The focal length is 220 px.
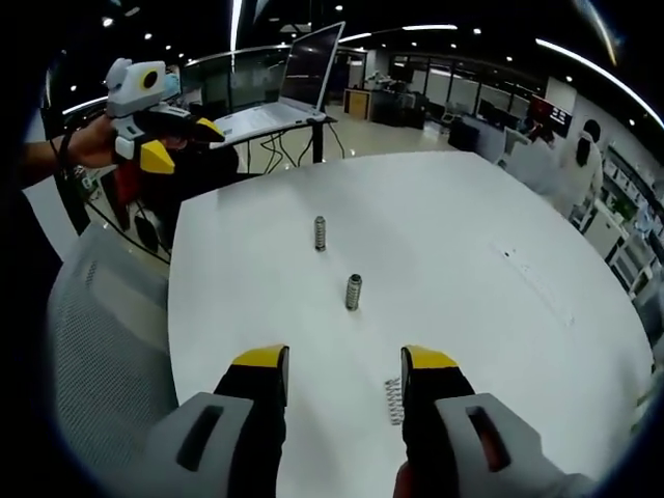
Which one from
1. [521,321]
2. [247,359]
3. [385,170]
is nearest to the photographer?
[247,359]

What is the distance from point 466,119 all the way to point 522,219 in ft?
14.670

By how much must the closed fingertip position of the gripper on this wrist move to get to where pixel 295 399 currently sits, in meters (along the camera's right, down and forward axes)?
(-0.051, 0.089, 0.061)

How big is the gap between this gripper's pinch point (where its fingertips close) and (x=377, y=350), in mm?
123

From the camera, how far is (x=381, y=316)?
0.863 ft

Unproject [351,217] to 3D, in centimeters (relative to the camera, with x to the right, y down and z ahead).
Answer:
(1.9, -6.8, 40.6)

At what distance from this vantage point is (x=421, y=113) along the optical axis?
4034 mm

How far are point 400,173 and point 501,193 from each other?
36.2cm

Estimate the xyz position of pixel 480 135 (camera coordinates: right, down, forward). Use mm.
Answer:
(2761, -2336, 3221)

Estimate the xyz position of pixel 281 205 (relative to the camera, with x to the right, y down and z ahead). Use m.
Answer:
(-0.119, -0.097, 0.426)

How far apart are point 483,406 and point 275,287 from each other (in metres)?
0.277

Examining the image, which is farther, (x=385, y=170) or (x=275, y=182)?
(x=385, y=170)

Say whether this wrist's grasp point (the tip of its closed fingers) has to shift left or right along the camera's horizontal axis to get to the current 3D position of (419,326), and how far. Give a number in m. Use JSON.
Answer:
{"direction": "right", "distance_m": 0.095}

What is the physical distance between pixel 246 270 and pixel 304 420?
222mm

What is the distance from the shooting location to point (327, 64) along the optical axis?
1.115ft

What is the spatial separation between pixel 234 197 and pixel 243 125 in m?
0.188

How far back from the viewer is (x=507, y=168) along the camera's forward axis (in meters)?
0.823

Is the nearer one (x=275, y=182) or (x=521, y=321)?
(x=521, y=321)

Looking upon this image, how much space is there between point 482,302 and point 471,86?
19.475ft

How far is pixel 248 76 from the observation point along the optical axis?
390.4cm

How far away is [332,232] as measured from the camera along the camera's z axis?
0.372 metres

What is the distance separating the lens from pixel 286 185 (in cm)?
48.9

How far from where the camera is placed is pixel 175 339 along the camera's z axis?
8.43 inches

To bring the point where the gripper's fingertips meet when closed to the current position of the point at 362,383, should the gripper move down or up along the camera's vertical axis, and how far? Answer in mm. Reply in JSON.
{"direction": "down", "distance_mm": 76}

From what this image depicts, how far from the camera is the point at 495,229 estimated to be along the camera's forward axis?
1.349 ft

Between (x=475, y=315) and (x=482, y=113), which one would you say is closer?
(x=475, y=315)

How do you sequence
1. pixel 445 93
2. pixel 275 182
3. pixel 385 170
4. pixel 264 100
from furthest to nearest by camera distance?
pixel 264 100, pixel 445 93, pixel 385 170, pixel 275 182
